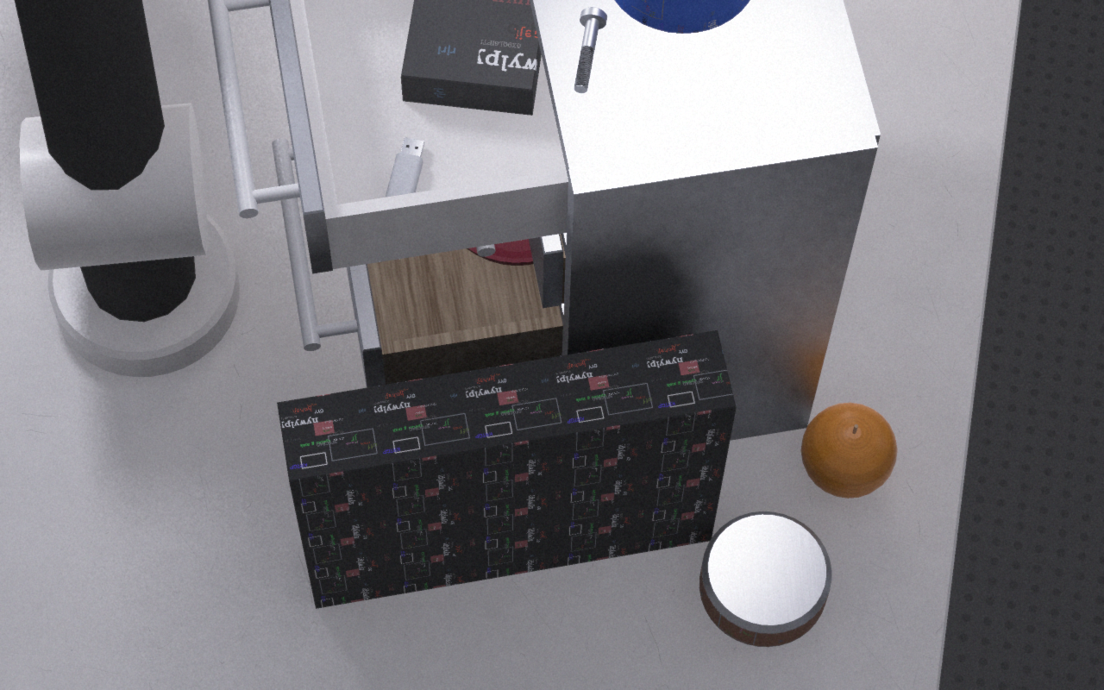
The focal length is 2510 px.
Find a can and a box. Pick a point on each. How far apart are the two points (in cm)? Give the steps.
Can: at (765, 579), depth: about 163.0 cm
Box: at (509, 467), depth: about 150.3 cm
Difference in the image plane: about 18.2 cm
Depth difference = 163.0 - 150.3 = 12.7 cm
Total distance = sqrt(difference in the image plane^2 + depth difference^2) = sqrt(18.2^2 + 12.7^2) = 22.2 cm
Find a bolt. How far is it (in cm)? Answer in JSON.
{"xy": [586, 59], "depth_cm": 138.9}
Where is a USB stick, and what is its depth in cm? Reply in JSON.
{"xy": [406, 168], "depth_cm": 145.9}
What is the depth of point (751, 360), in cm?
160.0
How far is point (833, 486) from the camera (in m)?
1.660
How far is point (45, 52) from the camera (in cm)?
149.3
